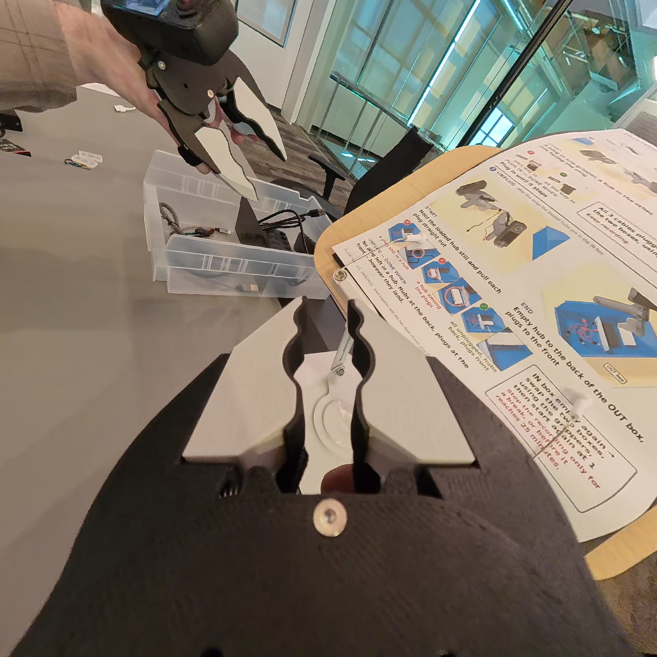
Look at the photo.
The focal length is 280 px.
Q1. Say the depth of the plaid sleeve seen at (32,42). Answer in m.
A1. 0.231 metres

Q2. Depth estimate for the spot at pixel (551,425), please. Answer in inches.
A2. 7.4 inches

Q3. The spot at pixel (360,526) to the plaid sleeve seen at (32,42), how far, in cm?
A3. 41.5 centimetres

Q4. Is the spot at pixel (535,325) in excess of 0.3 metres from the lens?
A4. No

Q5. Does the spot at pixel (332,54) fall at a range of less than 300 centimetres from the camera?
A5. No

